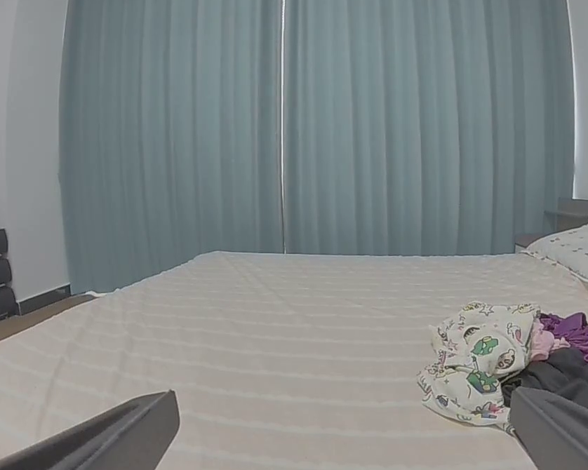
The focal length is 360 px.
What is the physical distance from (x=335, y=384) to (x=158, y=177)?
6.418 ft

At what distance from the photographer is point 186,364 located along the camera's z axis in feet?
2.31

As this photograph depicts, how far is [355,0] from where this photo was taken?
71.14 inches

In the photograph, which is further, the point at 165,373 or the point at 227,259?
the point at 227,259

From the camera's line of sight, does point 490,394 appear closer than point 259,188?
Yes

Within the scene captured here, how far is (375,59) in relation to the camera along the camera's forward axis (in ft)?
6.04

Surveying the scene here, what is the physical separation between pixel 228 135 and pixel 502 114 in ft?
5.15

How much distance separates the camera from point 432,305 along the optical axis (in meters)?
0.97

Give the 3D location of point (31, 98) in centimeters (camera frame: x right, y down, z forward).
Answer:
(-175.4, -86.8, 206.1)

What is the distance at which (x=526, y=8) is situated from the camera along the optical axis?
5.254 feet

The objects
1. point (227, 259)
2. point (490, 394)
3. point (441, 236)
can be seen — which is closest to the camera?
point (490, 394)

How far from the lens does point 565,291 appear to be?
0.95 metres

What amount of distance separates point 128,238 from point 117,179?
1.296 ft

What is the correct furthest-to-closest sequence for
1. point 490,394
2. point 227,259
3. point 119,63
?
point 119,63, point 227,259, point 490,394

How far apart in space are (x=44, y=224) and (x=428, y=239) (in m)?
2.48

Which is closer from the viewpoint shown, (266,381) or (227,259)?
(266,381)

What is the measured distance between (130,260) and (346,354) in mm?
2029

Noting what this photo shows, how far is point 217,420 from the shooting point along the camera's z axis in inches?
20.69

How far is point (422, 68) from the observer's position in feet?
5.89

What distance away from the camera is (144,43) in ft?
6.94

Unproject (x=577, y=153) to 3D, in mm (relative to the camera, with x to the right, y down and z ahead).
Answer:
(1583, -450, 1644)

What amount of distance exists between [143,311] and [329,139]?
4.479 feet

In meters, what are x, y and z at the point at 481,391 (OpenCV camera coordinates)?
(0.281, 0.245, 0.488)
